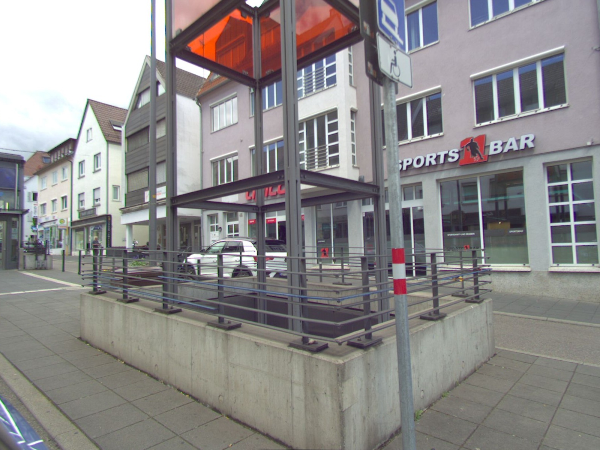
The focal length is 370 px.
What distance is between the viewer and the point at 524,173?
10.5m

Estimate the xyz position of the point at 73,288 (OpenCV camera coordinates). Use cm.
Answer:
(-633, 172, 1050)

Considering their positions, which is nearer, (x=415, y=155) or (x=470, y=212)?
(x=415, y=155)

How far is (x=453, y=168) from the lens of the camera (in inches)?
460

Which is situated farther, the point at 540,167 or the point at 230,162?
the point at 230,162

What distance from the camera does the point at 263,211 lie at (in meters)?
6.51

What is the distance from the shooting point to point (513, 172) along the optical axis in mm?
12057

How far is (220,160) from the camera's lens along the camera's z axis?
20.3 m

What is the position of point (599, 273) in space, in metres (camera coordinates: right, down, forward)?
(7.41, 1.17, 9.23)

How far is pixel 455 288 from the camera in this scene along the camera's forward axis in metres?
11.3

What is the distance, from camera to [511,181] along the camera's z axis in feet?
44.7

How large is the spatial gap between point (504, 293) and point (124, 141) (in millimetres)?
27275

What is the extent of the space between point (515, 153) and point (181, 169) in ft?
60.8

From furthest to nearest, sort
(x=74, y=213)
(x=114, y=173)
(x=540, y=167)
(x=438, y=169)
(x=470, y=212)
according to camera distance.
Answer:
(x=74, y=213)
(x=114, y=173)
(x=470, y=212)
(x=438, y=169)
(x=540, y=167)

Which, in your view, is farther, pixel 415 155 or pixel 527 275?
pixel 415 155

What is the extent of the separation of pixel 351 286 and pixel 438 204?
3.81m

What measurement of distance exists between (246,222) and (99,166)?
2015 centimetres

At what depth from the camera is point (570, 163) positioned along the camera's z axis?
32.3 feet

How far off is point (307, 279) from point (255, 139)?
436 centimetres

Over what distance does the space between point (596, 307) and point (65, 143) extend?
142 ft

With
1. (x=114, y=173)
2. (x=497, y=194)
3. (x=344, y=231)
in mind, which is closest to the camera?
(x=497, y=194)

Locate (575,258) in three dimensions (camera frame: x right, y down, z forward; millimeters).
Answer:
(7197, 864, 9754)

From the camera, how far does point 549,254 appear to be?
997 cm
